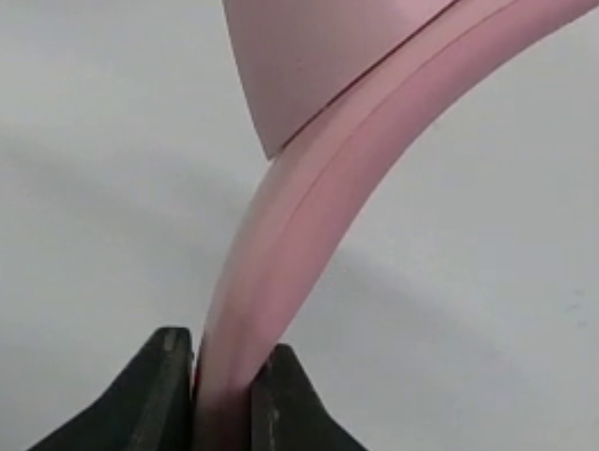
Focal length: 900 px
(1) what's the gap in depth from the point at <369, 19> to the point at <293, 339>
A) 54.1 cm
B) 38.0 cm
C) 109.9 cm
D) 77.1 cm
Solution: B) 38.0 cm
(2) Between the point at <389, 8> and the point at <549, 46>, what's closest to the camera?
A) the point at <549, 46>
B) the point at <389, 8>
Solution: B) the point at <389, 8>
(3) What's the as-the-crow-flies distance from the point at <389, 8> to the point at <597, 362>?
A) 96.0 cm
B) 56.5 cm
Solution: B) 56.5 cm
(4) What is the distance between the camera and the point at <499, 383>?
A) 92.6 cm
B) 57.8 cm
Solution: B) 57.8 cm
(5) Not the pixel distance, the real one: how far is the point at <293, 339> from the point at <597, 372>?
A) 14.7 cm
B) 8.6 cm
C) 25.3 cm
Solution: C) 25.3 cm
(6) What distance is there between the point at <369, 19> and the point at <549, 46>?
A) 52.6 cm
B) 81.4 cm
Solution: A) 52.6 cm
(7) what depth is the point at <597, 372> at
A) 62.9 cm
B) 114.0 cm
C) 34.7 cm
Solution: A) 62.9 cm
